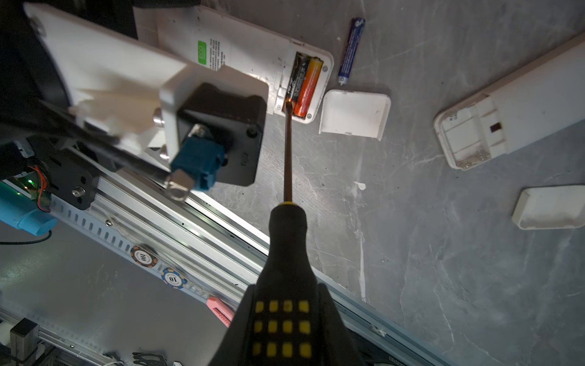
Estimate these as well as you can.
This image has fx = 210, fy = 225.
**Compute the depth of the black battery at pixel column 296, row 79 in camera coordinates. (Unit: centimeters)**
The camera sees the black battery at pixel column 296, row 79 at a depth of 17.1 centimeters.

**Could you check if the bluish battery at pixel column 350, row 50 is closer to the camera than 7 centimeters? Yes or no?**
No.

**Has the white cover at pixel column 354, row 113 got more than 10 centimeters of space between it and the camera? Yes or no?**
Yes.

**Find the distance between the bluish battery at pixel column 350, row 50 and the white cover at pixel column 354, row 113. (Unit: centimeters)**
The actual distance between the bluish battery at pixel column 350, row 50 and the white cover at pixel column 354, row 113 is close to 4.8 centimeters.

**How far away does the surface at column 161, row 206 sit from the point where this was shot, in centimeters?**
In camera coordinates, the surface at column 161, row 206 has a depth of 26.8 centimeters.

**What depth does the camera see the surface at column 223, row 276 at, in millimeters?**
From the lens, the surface at column 223, row 276 is about 307 millimeters away.

